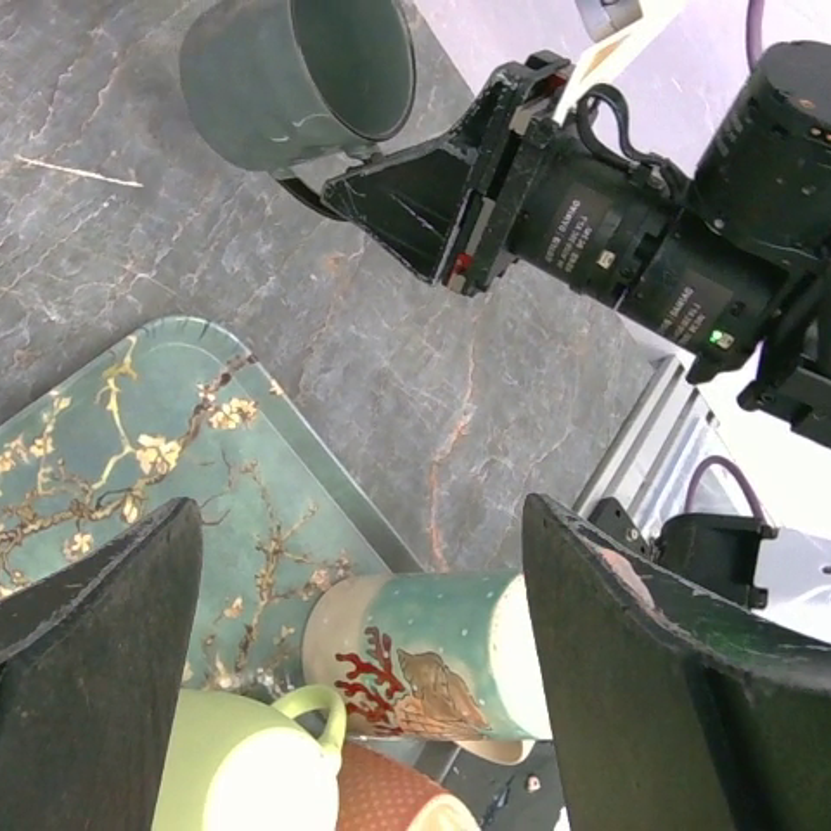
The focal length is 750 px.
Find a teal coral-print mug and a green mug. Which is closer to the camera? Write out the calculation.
Teal coral-print mug: pixel (419, 639), depth ≈ 35.1 cm
Green mug: pixel (251, 771), depth ≈ 28.0 cm
Depths: 28.0 < 35.1
Answer: green mug
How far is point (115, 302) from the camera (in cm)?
41.1
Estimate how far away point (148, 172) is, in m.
0.444
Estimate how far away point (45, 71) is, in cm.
42.0
